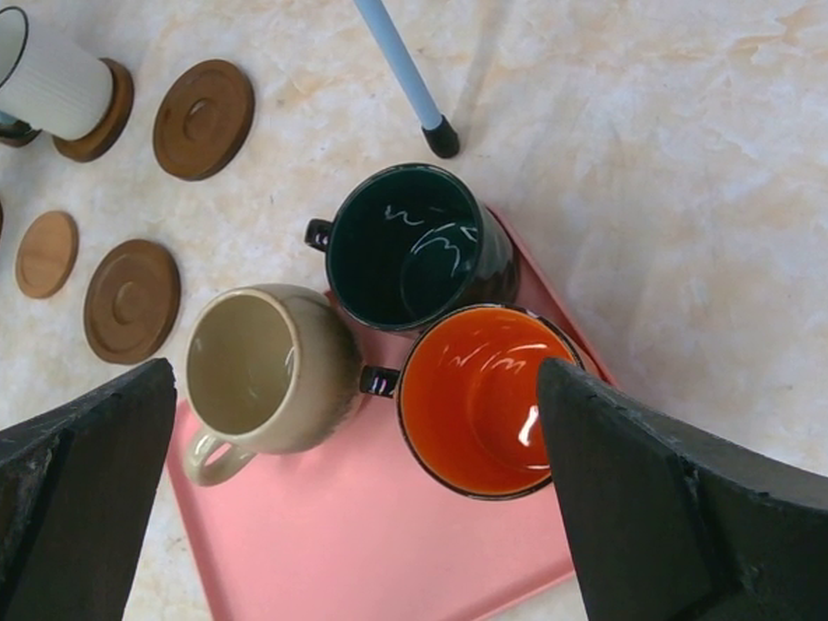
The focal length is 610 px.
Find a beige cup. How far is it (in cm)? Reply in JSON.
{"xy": [273, 361], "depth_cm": 38.2}
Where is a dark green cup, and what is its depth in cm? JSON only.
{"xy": [413, 242], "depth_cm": 38.3}
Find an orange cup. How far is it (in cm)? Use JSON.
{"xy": [463, 383], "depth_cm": 33.2}
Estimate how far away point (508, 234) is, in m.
0.367
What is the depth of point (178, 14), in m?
0.587
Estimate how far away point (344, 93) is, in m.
0.464
